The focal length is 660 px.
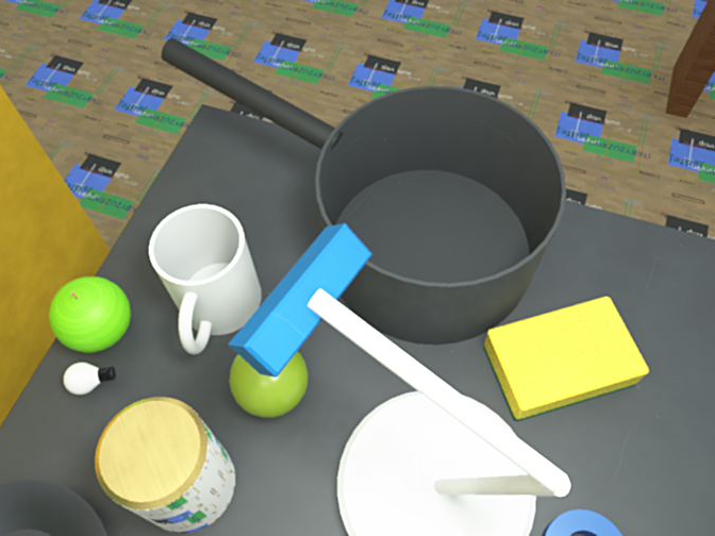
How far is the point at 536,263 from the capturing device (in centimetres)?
52.5

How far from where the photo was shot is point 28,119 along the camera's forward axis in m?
1.778

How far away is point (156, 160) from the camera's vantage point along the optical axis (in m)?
1.700

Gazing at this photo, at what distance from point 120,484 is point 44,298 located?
2.500 feet

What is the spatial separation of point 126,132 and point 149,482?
1.492 metres

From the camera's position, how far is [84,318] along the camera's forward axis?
0.543 m

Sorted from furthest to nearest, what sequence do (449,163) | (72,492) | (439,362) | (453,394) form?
(449,163), (439,362), (72,492), (453,394)

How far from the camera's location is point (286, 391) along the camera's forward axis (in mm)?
517

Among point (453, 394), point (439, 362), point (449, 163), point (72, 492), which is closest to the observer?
point (453, 394)

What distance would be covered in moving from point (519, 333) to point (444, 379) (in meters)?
0.075

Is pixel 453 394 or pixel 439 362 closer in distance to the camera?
pixel 453 394

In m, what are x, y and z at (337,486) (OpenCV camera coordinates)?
(-0.016, 0.174, 0.527)

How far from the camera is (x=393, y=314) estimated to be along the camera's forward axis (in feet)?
1.792

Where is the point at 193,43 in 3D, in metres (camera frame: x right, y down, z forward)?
(-0.473, -0.648, 1.910)

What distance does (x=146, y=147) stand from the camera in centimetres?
172.2

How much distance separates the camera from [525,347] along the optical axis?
546 mm

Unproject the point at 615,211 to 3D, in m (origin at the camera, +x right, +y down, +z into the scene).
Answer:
(0.619, -0.136, 1.592)

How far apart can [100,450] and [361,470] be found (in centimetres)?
19.3

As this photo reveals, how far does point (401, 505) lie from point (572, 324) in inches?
8.06

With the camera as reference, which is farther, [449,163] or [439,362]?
[449,163]

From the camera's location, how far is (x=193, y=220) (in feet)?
1.840

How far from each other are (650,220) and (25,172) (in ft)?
4.362
